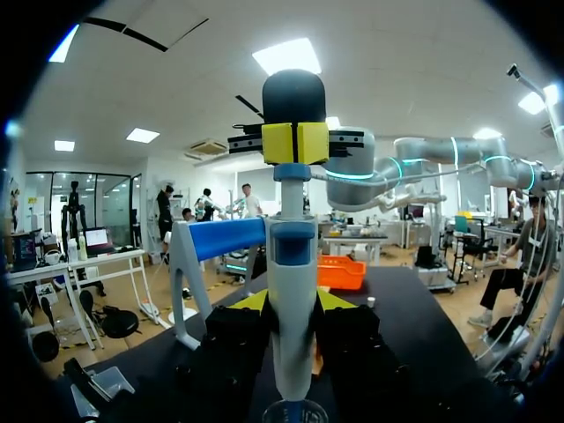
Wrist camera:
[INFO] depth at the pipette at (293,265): 0.3 feet
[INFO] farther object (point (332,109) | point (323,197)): Point (323,197)
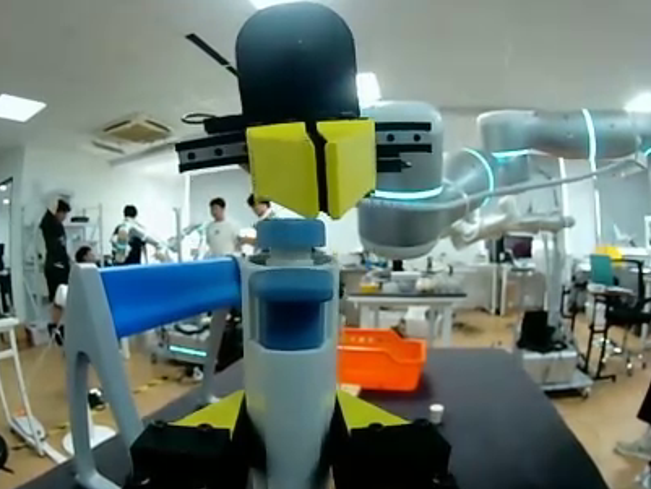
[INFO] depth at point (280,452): 0.3 feet
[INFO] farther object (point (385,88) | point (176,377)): Point (385,88)
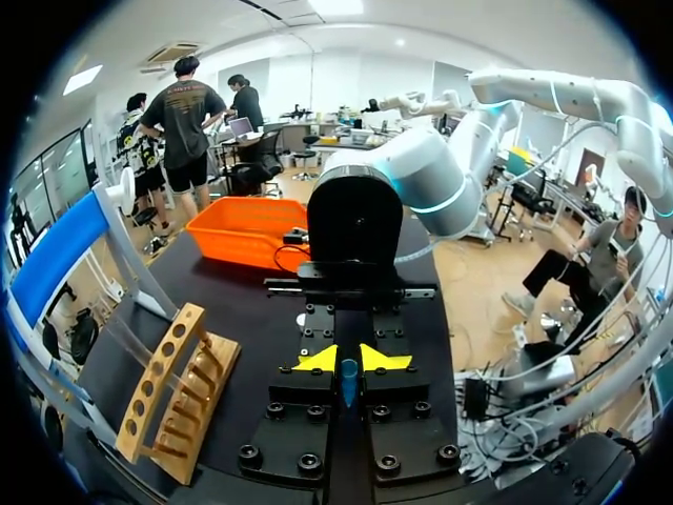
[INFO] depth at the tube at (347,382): 0.3 feet
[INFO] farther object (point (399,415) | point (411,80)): Point (411,80)
